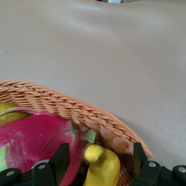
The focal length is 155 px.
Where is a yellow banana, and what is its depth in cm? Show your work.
Location: (103, 169)
Edge pixels: (89, 166), (119, 168)
Apparent span = sqrt((119 - 89)**2 + (168 - 166)**2) = 30 px
Real span ~ 3.3 cm
Depth = focal length * real span / apparent span = 155 * 3.3 / 30 = 17.1 cm
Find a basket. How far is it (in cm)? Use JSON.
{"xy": [43, 99], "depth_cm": 21.3}
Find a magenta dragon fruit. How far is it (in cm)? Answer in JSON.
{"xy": [27, 137], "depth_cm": 15.0}
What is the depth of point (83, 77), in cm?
27.5
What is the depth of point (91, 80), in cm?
27.1
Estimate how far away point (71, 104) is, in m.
0.20
